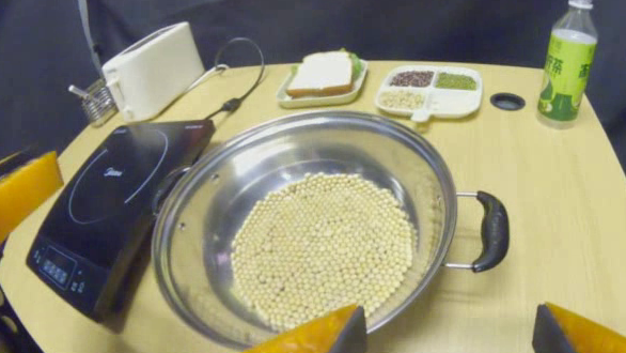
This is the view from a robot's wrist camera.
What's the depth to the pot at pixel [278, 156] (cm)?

40.3 cm

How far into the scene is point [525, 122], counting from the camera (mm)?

398 mm

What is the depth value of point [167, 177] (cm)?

43.3 cm

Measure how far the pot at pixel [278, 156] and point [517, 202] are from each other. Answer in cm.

27.2 cm

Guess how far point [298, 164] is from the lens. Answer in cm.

40.6 cm

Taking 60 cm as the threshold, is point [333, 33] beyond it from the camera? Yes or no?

Yes

